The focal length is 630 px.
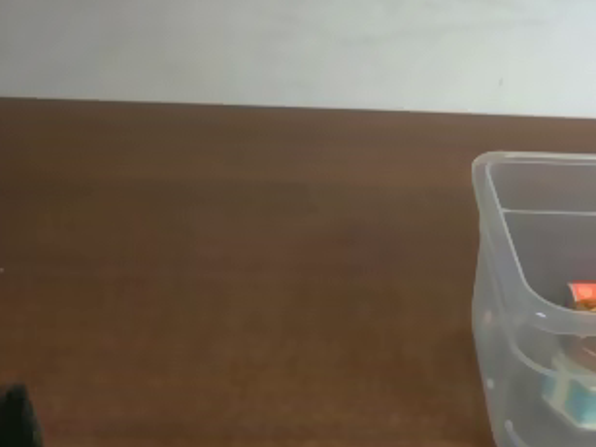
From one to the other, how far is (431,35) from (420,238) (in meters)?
0.238

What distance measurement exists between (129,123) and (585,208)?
417 mm

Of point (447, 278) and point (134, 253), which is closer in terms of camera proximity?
point (447, 278)

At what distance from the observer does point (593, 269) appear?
13.95 inches

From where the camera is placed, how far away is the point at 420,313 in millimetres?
365

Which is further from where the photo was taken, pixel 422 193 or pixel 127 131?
pixel 127 131

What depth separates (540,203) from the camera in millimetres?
334

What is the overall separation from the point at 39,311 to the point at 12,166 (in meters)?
0.199

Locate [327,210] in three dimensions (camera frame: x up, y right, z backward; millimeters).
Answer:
(10, 22, -462)

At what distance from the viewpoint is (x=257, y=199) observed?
0.477m

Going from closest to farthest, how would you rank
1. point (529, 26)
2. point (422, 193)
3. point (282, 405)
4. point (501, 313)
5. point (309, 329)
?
point (501, 313)
point (282, 405)
point (309, 329)
point (422, 193)
point (529, 26)

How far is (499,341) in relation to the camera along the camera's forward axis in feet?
0.874

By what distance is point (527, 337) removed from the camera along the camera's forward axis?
0.230 m

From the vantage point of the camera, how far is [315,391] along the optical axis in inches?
12.57

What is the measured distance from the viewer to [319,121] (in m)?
0.598

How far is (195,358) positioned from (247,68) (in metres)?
0.349

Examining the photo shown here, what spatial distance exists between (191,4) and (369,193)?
25.6 centimetres

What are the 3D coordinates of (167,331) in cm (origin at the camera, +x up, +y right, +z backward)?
(-5.9, -7.1, -36.0)

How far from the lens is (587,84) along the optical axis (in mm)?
584

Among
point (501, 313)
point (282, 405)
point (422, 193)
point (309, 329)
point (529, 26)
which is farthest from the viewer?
point (529, 26)

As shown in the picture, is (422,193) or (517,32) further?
(517,32)

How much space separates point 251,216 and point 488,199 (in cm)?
21.1

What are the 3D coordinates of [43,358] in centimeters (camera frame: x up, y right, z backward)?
(-7.0, -13.2, -34.3)
